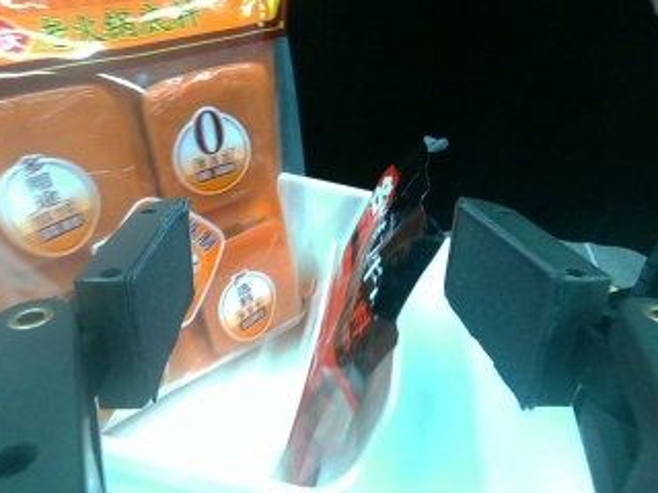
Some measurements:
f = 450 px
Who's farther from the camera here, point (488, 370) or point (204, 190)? point (488, 370)
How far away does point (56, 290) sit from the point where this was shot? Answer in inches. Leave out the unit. 6.3
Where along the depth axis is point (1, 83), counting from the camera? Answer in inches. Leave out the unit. 5.3
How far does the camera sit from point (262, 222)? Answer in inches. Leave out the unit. 8.7
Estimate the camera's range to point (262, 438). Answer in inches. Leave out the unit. 8.8
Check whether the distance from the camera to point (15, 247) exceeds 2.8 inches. Yes
